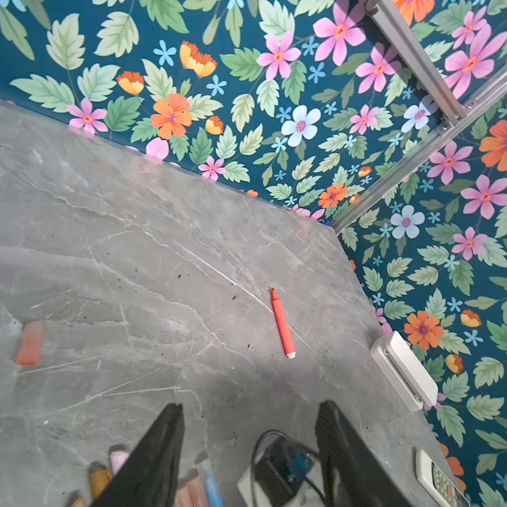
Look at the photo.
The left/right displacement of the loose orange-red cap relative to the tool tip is 207 millimetres to the left.
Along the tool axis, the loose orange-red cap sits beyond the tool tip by 146 millimetres.
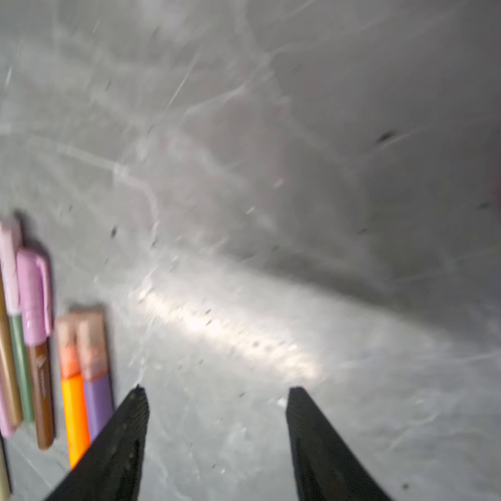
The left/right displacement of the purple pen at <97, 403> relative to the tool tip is 72 millimetres to the left.
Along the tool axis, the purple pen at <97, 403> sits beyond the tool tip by 53 millimetres.
